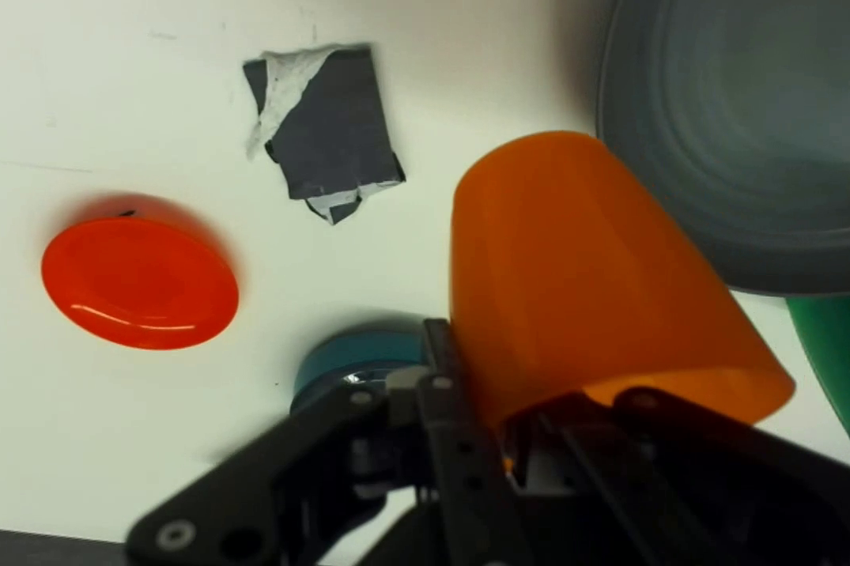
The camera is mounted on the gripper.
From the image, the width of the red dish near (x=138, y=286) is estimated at 3.8 in.
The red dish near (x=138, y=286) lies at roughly 11.7 in from the camera.
